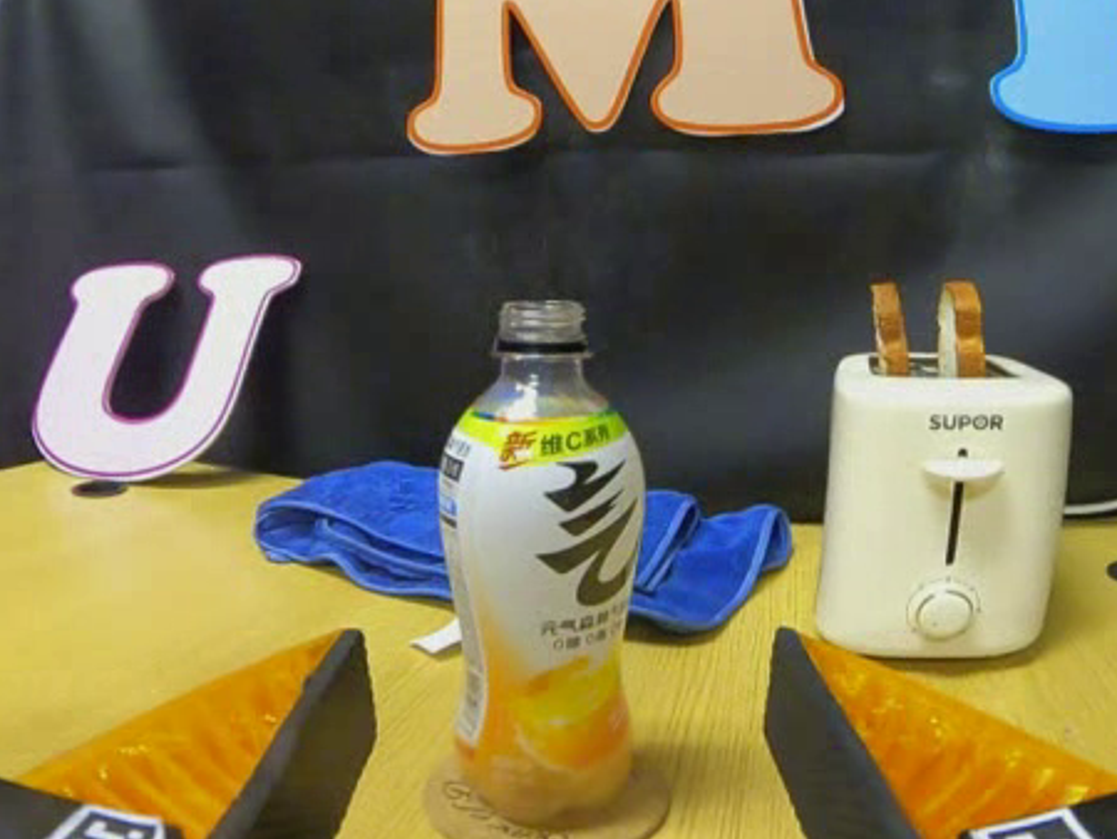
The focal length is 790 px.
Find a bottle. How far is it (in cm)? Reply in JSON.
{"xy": [539, 500], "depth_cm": 21.7}
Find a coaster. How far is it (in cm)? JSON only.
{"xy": [616, 830], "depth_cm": 23.8}
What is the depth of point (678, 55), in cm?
63.8
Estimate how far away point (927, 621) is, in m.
0.338
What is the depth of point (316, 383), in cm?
74.8
